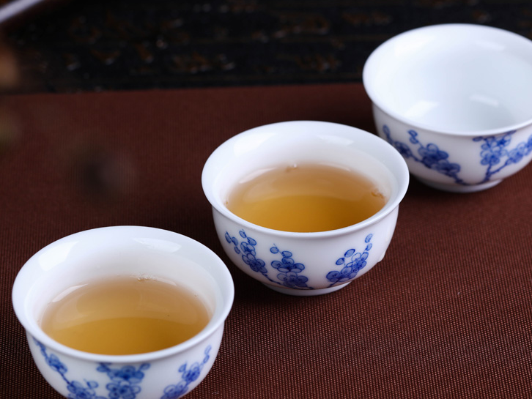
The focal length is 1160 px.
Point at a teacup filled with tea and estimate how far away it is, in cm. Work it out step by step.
Position in the image: (124, 316)
Edge pixels: (17, 316), (228, 312)
Apparent span = √((228 - 17)² + (316 - 312)²) = 211 px
True span ≈ 6.3 cm
Distance = focal length × true span / apparent span = 1160 × 6.3 / 211 = 34.6 cm
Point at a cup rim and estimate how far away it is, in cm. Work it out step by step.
Position in the image: (127, 357)
Edge pixels: (13, 304), (233, 293)
Apparent span = √((233 - 13)² + (304 - 293)²) = 220 px
True span ≈ 6.1 cm
Distance = focal length × true span / apparent span = 1160 × 6.1 / 220 = 32.2 cm
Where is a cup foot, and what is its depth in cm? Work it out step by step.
Position in the image: (305, 291)
Edge pixels: (266, 286), (349, 282)
Apparent span = √((349 - 266)² + (286 - 282)²) = 83 px
True span ≈ 2.7 cm
Distance = focal length × true span / apparent span = 1160 × 2.7 / 83 = 37.7 cm
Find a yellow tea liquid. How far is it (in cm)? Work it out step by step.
Position in the image: (124, 316)
Edge pixels: (41, 321), (208, 312)
Apparent span = √((208 - 41)² + (321 - 312)²) = 167 px
True span ≈ 5.0 cm
Distance = focal length × true span / apparent span = 1160 × 5.0 / 167 = 34.7 cm
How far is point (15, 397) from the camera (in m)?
0.34
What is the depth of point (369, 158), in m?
0.39
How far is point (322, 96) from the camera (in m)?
0.49
